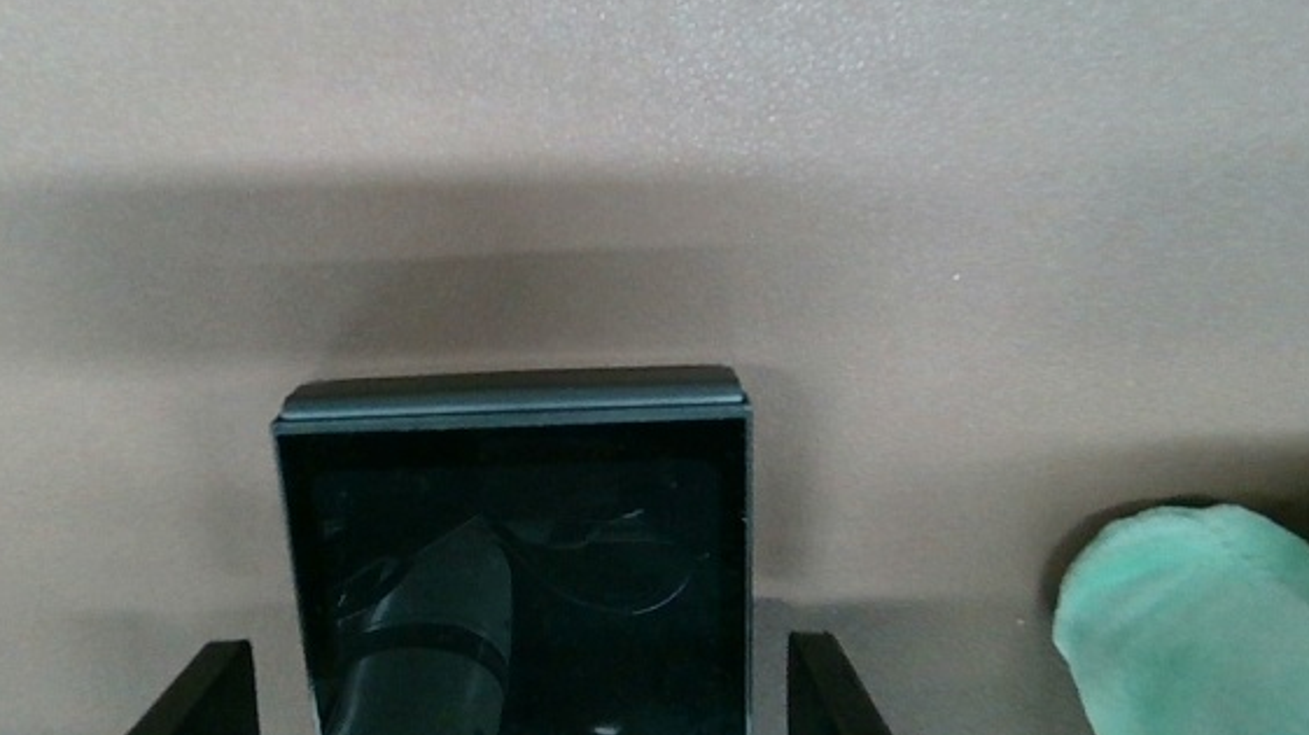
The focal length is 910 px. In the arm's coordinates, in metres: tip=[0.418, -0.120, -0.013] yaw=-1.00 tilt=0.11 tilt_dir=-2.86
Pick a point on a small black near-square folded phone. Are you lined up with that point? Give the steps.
Small black near-square folded phone: at (519, 614)
Where the gripper would land: (522, 654)
Gap right in the image ≈ 0.002 m
Gap up in the image ≈ 0.024 m
Image right, in the arm's axes = (cos(yaw), sin(yaw)) = (cos(-1.00), sin(-1.00)) = (0.540, -0.841)
Image up, in the arm's axes = (-sin(yaw), cos(yaw)) = (0.841, 0.540)
Move = gap right × image right + gap up × image up = 0.002 × (0.540, -0.841) + 0.024 × (0.841, 0.540) = (0.021, 0.011) m
Goal = tip + move = (0.418, -0.120) + (0.021, 0.011) = (0.439, -0.109) m
Length of the move = √(0.021² + 0.011²) = 0.024 m
Lined up (within 0.02 m)? 0.024 ≥ 0.02, so no
